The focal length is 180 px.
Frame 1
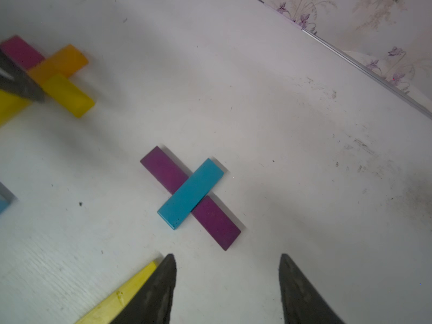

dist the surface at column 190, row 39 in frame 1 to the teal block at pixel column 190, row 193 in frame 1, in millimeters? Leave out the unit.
274
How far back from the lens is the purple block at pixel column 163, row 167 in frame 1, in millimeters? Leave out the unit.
239
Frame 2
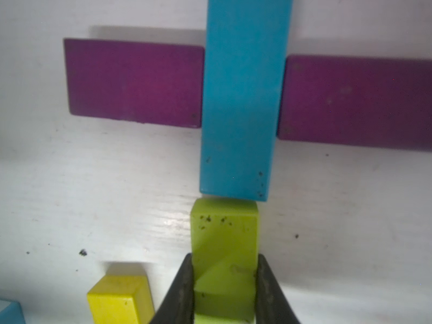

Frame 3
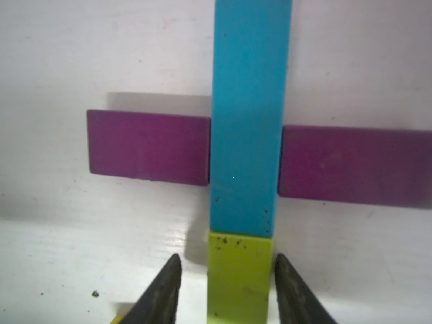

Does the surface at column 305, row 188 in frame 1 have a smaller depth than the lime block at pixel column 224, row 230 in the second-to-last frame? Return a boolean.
false
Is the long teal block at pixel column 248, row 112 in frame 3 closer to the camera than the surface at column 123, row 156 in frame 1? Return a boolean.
true
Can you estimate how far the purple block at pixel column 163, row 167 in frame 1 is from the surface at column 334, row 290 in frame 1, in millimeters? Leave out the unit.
261
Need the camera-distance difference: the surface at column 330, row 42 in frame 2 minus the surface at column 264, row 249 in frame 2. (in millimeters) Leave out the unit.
-24
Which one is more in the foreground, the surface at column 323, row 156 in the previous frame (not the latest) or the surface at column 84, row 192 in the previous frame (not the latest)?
surface at column 323, row 156 in the previous frame (not the latest)
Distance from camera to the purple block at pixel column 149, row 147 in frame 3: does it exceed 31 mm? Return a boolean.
true
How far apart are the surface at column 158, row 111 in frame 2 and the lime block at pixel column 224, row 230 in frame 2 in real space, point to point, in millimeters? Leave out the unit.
53
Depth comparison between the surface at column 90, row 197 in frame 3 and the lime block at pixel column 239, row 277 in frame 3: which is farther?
surface at column 90, row 197 in frame 3
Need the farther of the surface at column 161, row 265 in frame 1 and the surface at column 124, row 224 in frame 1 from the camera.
surface at column 124, row 224 in frame 1
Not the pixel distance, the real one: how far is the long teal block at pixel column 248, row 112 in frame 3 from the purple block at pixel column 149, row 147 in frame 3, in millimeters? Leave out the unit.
43
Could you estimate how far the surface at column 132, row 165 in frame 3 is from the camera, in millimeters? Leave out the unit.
80
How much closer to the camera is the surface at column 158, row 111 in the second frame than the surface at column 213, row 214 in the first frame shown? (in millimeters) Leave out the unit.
151
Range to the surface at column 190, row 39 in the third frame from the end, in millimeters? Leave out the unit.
340
